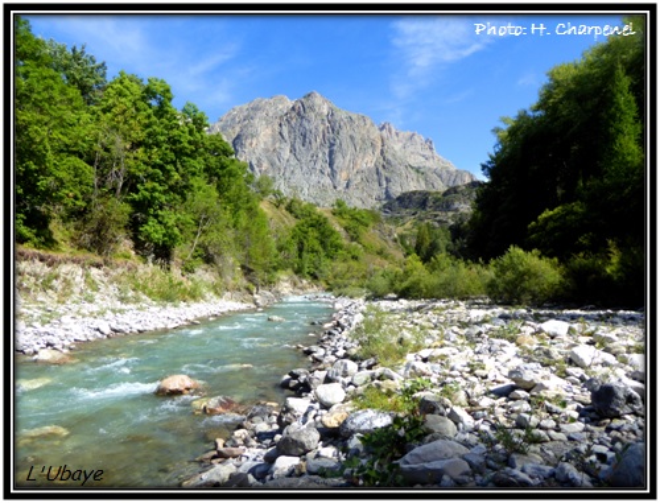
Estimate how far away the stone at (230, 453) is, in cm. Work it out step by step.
Opposite edges: (216, 453), (244, 452)
Actual size ≈ 32.9 cm
Size in pixels = √((244 - 216)² + (453 - 452)²) = 28 px
Focal length ≈ 390 px
Depth = focal length · actual size / size in pixels = 390 · 32.9 / 28 = 458.2 cm
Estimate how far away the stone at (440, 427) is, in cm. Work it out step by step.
Opposite edges: (423, 422), (457, 430)
Actual size ≈ 34.4 cm
Size in pixels = √((457 - 423)² + (430 - 422)²) = 35 px
Depth = focal length · actual size / size in pixels = 390 · 34.4 / 35 = 383.3 cm
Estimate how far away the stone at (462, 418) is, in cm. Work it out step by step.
Opposite edges: (450, 408), (472, 430)
Actual size ≈ 33.7 cm
Size in pixels = √((472 - 450)² + (430 - 408)²) = 31 px
Depth = focal length · actual size / size in pixels = 390 · 33.7 / 31 = 424.0 cm
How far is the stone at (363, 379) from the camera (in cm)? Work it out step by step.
Opposite edges: (350, 384), (373, 371)
Actual size ≈ 43.7 cm
Size in pixels = √((373 - 350)² + (384 - 371)²) = 26 px
Depth = focal length · actual size / size in pixels = 390 · 43.7 / 26 = 655.5 cm
